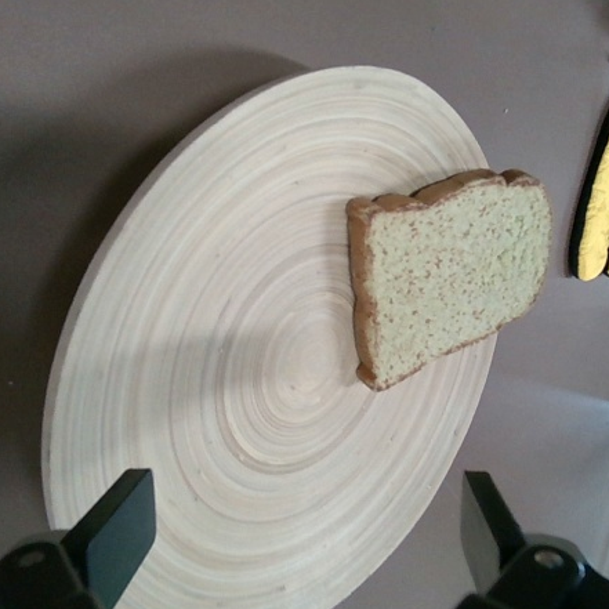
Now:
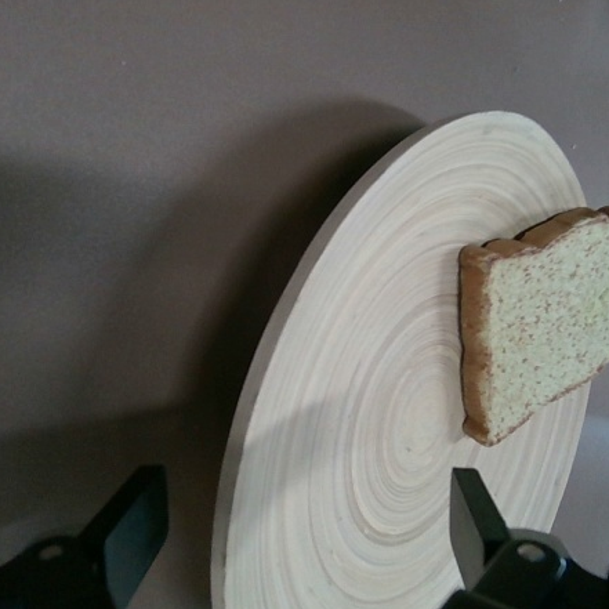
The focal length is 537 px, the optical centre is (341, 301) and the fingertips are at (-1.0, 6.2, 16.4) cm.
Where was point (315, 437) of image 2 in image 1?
[175, 363]
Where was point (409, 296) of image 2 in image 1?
[288, 241]
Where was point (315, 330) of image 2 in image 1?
[160, 262]
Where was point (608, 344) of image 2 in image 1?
[507, 304]
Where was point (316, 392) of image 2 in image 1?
[174, 322]
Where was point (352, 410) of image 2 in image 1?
[223, 344]
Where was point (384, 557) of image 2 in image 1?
[262, 483]
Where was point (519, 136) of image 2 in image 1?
[402, 93]
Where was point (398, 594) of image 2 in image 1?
[277, 518]
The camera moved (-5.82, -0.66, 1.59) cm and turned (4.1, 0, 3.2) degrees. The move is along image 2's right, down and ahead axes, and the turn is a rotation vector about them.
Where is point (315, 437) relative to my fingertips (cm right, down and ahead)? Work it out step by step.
Match in image 1: (175, 363)
Lens distortion: small
With the camera's turn undone = (175, 363) rotated by (-4.1, 0, -3.2) degrees = (178, 412)
Shift in x = 178 - 315 = -137 px
Pixels from centre = 178 - 341 = -163 px
Depth = (focal length × move right - pixels from centre × move ahead) / shift = (537 × (-5.82) - (-163) × 1.59) / (-137) = (-3125.34 - (-259.17)) / (-137) = -2866.17 / (-137) = 20.9 cm
Right of the camera = (x - centre x) × depth / focal length = (315 - 341) × 20.9 / 537 = -1.0 cm
Down from the camera = (y - centre y) × depth / focal length = (437 - 301) × 20.9 / 537 = 5.3 cm
From the fingertips = (right, down, depth) - fingertips = (-1.0, 5.3, 20.9) - (-1.0, 6.2, 16.4) = (0.0, -0.9, 4.5) cm
Between the fingers? no
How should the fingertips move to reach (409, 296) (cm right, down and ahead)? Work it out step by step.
Match in image 1: (288, 241)
Lens distortion: small
With the camera's turn undone = (288, 241) rotated by (-4.1, 0, -3.2) degrees = (286, 283)
Shift in x = 286 - 409 = -123 px
Pixels from centre = 286 - 341 = -55 px
Depth = (focal length × move right - pixels from centre × move ahead) / shift = (537 × (-5.82) - (-55) × 1.59) / (-123) = (-3125.34 - (-87.45)) / (-123) = -3037.89 / (-123) = 24.7 cm
Right of the camera = (x - centre x) × depth / focal length = (409 - 341) × 24.7 / 537 = 3.1 cm
Down from the camera = (y - centre y) × depth / focal length = (296 - 301) × 24.7 / 537 = -0.2 cm
From the fingertips = (right, down, depth) - fingertips = (3.1, -0.2, 24.7) - (-1.0, 6.2, 16.4) = (4.1, -6.4, 8.3) cm
Between the fingers? no
